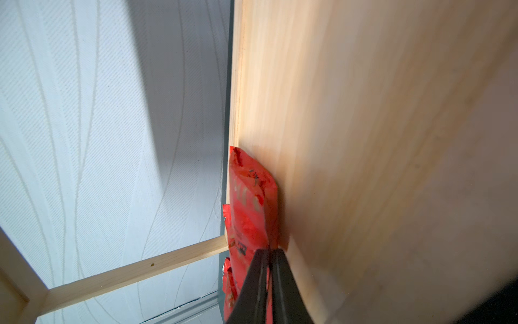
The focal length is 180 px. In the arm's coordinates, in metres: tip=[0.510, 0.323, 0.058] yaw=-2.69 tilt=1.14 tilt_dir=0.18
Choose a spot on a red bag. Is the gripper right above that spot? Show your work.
Red bag: at (251, 213)
Going straight down, the gripper lands at: (301, 248)
Offset right in the picture ~ -0.016 m
Offset up in the picture ~ 0.017 m
Picture right, in the arm's axes = (cos(yaw), sin(yaw)) = (cos(-2.69), sin(-2.69)) = (-0.900, -0.436)
Picture up, in the arm's axes = (-sin(yaw), cos(yaw)) = (0.436, -0.900)
Move = offset right * picture right + offset up * picture up = -0.016 * (-0.900, -0.436) + 0.017 * (0.436, -0.900) = (0.022, -0.008) m
Target = tip + move = (0.510, 0.323) + (0.022, -0.008) = (0.532, 0.315) m
Length of the move = sqrt(0.022**2 + (-0.008)**2) = 0.023 m
Lined up (within 0.02 m)? 0.023 >= 0.02, so no
